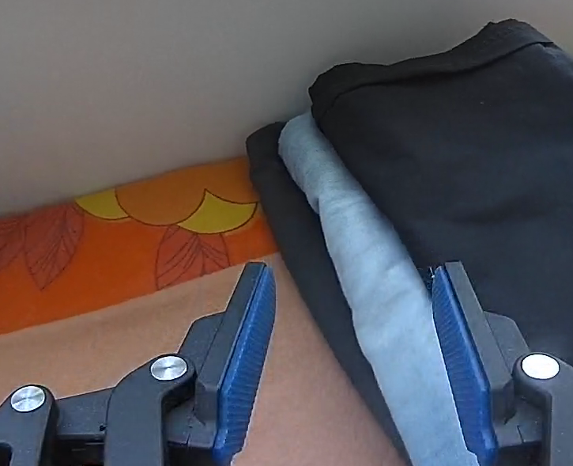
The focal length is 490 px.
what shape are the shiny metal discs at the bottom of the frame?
round
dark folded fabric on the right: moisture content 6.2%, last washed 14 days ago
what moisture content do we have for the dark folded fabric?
6.2%
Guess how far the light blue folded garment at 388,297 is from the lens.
approximately 21.2 cm
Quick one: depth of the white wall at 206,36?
approximately 24.1 cm
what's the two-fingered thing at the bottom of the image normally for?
grasping and holding objects
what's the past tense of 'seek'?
sought
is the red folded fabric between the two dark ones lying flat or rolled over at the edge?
The folded fabric between the dark ones is light blue, not red.
